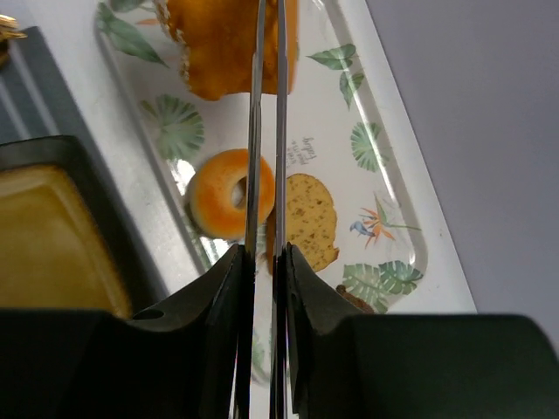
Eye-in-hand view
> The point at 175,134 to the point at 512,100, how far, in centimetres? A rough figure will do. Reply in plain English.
Just about 40 cm.
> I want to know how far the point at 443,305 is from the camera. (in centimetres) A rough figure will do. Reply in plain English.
53 cm from the camera.
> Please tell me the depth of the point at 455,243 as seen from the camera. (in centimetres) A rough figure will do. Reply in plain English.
The point at 455,243 sits about 55 cm away.
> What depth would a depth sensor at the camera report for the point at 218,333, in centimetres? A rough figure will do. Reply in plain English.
The point at 218,333 sits about 7 cm away.
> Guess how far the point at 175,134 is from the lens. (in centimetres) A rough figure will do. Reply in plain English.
Maybe 35 cm.
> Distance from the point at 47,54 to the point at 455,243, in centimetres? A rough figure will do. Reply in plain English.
I get 59 cm.
